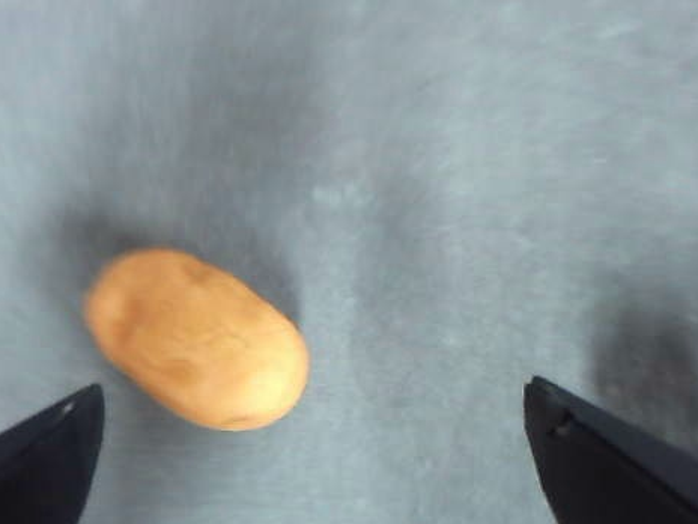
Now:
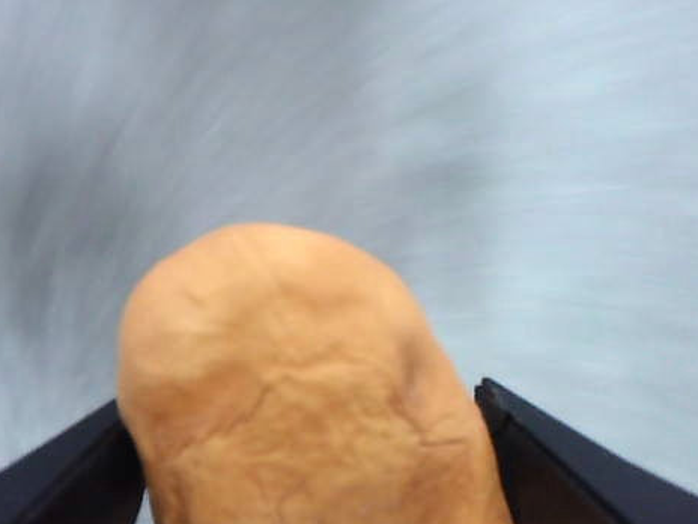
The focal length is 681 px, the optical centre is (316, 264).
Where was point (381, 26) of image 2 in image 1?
[305, 126]
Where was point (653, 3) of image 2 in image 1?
[477, 118]
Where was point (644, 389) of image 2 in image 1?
[481, 356]
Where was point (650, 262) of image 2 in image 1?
[482, 275]
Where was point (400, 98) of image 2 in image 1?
[317, 168]
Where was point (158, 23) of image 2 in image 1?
[173, 121]
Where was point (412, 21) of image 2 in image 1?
[325, 124]
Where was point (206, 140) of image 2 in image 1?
[198, 187]
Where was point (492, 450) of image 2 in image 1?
on the gripper
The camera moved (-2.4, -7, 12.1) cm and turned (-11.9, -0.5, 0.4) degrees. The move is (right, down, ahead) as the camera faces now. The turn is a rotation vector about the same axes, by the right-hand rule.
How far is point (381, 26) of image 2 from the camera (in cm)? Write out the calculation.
Match in image 1: (305, 126)
Lens distortion: small
Without the rotation = (305, 126) rotated by (11.9, 0.5, -0.4) degrees = (309, -30)
Disparity in x = 309 - 381 = -72 px
Pixels from centre = 309 - 316 = -7 px
Depth = (focal length * move right - pixels from centre * move ahead) / disparity = (681 * (-2.4) - (-7) * 12.1) / (-72) = (-1634.4 - (-84.7)) / (-72) = -1549.7 / (-72) = 21.5 cm
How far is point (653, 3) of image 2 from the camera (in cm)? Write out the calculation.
Match in image 1: (477, 118)
Lens distortion: small
Without the rotation = (477, 118) rotated by (11.9, 0.5, -0.4) degrees = (493, -41)
Disparity in x = 493 - 653 = -160 px
Pixels from centre = 493 - 316 = 177 px
Depth = (focal length * move right - pixels from centre * move ahead) / disparity = (681 * (-2.4) - 177 * 12.1) / (-160) = (-1634.4 - 2141.7) / (-160) = -3776.1 / (-160) = 23.6 cm
